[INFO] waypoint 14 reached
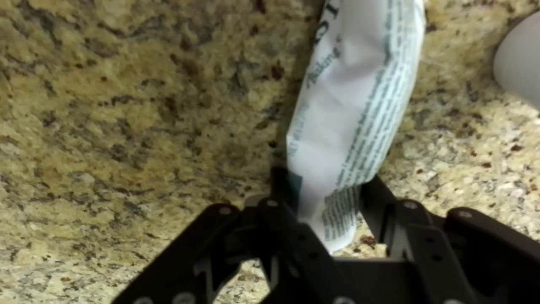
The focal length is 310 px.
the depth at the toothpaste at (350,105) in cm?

12.1 centimetres

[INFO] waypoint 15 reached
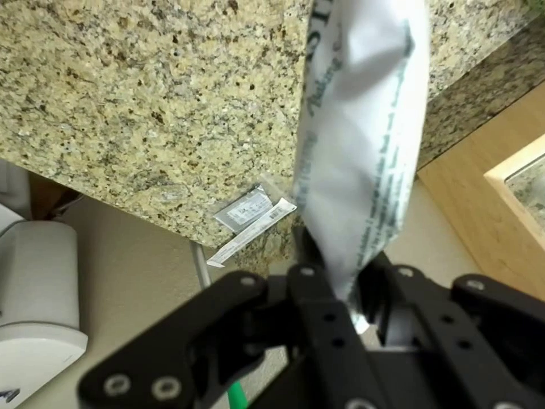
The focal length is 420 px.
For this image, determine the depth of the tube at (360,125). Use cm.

11.3 centimetres

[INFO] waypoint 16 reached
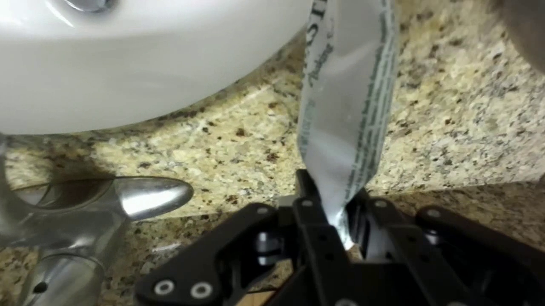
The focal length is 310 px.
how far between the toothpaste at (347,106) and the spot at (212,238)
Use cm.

6.8 centimetres

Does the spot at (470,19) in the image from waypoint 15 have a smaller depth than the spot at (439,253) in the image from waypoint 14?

No

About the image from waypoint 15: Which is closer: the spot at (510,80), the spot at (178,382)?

The spot at (178,382)

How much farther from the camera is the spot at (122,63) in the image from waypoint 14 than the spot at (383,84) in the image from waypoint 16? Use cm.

2.8 centimetres

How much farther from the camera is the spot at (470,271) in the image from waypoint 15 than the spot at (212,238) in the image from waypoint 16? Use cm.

32.6 centimetres

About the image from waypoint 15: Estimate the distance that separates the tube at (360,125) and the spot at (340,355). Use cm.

6.0 centimetres

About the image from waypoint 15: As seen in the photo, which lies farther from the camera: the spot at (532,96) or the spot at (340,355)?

The spot at (532,96)

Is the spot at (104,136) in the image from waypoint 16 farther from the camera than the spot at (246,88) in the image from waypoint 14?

Yes

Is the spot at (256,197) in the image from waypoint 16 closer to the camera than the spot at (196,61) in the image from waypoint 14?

No

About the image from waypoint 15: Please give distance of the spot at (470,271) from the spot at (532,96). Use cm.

20.6 centimetres

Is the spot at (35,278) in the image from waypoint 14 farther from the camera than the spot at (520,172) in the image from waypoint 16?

No

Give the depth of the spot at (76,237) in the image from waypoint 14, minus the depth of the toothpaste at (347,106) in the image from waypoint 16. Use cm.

8.3 centimetres

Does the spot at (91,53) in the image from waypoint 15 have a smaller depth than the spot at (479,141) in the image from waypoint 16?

No

